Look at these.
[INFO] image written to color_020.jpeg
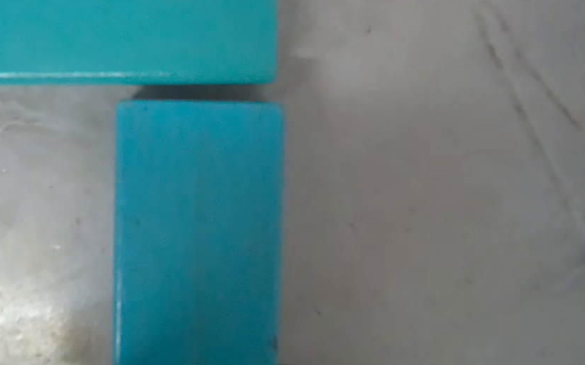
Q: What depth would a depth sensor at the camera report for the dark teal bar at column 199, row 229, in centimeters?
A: 7.8
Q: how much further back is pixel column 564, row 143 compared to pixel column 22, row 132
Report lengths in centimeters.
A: 2.3
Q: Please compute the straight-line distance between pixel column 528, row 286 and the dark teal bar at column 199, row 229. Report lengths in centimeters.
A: 7.3
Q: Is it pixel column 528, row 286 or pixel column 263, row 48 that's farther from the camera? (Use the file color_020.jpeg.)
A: pixel column 528, row 286
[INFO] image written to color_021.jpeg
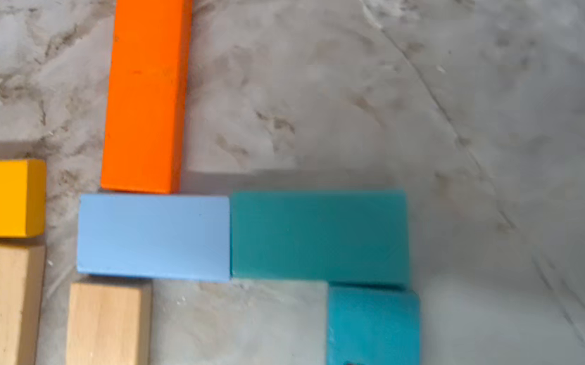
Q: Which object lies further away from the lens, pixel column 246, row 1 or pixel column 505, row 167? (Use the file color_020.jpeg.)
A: pixel column 505, row 167
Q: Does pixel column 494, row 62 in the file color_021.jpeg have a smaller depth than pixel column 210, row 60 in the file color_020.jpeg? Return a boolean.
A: false
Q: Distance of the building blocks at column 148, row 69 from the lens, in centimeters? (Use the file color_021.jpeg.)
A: 17.4
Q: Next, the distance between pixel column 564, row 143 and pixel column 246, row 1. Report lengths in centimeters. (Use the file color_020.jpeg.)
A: 7.2
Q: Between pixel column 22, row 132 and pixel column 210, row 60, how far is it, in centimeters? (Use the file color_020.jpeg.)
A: 4.2
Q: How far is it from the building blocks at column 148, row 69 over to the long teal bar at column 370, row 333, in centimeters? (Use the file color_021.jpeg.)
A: 11.8
